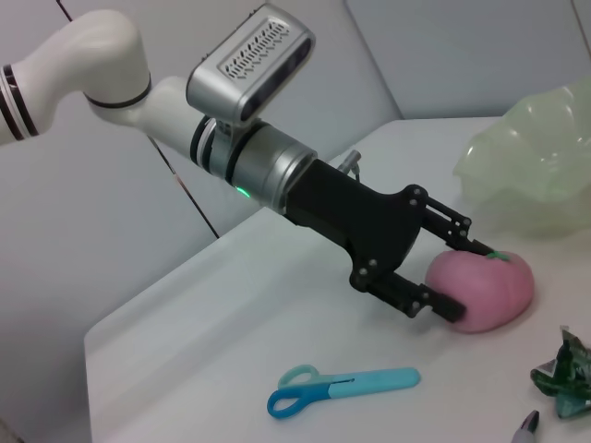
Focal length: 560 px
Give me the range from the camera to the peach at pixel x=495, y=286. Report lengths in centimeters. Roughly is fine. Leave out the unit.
37
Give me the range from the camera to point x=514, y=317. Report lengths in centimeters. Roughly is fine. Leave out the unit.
38
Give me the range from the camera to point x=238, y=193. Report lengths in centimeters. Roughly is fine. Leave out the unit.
91
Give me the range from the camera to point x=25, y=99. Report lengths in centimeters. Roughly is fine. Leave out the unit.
40
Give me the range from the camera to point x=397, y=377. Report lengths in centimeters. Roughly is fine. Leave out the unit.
39
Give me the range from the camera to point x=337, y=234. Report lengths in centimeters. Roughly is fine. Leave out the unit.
39
